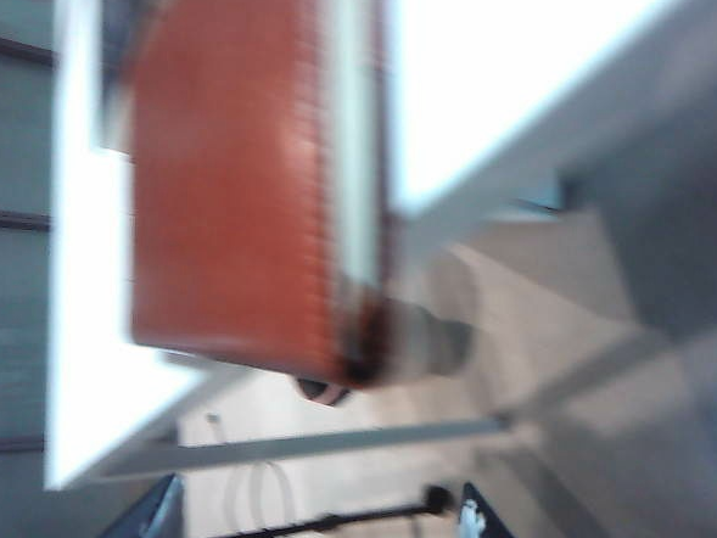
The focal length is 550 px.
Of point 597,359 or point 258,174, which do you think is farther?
point 597,359

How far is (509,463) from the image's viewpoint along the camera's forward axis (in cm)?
104.4

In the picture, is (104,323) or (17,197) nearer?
(104,323)

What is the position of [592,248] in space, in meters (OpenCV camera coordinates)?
(0.388, -0.033, 0.913)

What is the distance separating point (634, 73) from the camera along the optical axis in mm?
87

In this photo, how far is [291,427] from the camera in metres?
1.82

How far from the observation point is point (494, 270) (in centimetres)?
109.8

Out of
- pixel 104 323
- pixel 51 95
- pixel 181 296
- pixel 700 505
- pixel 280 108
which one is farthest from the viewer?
pixel 51 95

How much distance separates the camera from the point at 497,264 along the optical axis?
1.09 metres

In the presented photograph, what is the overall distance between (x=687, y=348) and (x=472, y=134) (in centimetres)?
81.4

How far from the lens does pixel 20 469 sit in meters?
2.40

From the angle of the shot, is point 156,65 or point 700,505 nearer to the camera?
point 156,65

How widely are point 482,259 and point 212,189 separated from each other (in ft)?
3.26

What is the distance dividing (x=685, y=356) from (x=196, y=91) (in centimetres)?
80.4

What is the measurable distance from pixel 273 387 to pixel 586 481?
125.1cm

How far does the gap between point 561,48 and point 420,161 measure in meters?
0.04

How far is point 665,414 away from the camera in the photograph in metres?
0.80

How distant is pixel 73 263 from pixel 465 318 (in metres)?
0.76

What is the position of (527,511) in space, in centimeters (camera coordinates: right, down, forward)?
(30.5, 43.8, 100.1)

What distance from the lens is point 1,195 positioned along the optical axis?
109.90 inches

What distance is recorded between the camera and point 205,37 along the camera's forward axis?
19.0 cm

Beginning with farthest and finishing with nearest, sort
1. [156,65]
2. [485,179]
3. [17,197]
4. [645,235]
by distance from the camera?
[17,197]
[645,235]
[156,65]
[485,179]

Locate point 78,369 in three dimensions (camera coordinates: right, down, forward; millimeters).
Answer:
(-285, 102, 574)
